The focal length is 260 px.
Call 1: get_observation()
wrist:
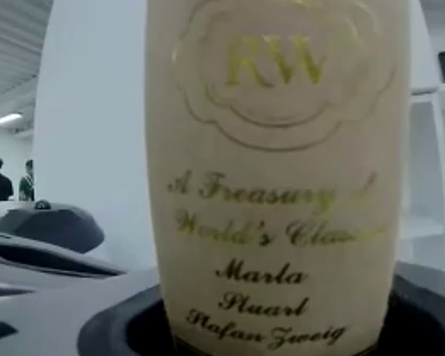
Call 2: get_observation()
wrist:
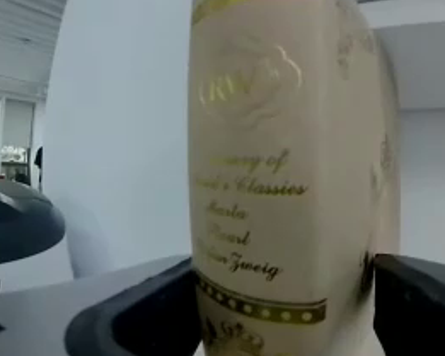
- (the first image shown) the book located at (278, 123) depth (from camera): 1.6 in
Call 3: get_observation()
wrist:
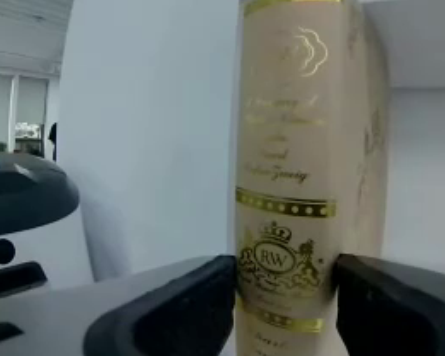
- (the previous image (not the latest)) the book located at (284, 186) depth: 2.1 in
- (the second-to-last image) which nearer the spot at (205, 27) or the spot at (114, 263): the spot at (205, 27)
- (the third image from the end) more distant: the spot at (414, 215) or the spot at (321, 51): the spot at (414, 215)
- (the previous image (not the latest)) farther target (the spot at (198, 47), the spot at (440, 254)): the spot at (440, 254)
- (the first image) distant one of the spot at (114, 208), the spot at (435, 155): the spot at (114, 208)
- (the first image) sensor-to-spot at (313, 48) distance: 1.4 in
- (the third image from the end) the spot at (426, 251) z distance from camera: 14.6 in
